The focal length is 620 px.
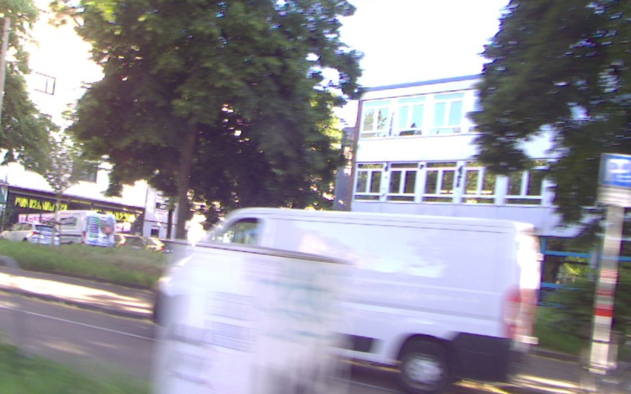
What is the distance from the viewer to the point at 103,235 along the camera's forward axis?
30.5 metres

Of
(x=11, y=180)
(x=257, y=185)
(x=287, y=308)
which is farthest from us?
(x=11, y=180)

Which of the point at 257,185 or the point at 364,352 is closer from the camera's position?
the point at 364,352

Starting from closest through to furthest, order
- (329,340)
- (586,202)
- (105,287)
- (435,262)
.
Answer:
(329,340), (435,262), (105,287), (586,202)

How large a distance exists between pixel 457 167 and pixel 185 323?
1365 inches

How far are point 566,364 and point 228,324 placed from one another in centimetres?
1104

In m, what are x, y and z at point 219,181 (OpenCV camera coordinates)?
(-3.33, -0.52, 21.30)

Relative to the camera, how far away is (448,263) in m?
7.71

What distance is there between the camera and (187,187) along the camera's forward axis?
1870cm

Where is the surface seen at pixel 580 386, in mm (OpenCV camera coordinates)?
(3655, 2584, 9253)

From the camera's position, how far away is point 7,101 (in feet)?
97.9

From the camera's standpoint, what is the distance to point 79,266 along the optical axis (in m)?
17.5

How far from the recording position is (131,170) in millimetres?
19755

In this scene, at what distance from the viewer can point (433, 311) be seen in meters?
7.68

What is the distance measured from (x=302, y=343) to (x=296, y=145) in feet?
46.4

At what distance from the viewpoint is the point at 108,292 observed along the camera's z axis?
14.7 m

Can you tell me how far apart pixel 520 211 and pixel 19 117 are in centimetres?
2533

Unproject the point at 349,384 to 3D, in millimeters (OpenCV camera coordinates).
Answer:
(418, 2289, 7868)

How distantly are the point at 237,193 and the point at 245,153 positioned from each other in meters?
1.60

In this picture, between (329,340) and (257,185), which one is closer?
(329,340)

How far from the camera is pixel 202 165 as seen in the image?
20.8 m

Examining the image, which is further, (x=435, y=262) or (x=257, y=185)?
(x=257, y=185)

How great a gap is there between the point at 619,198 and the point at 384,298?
358cm
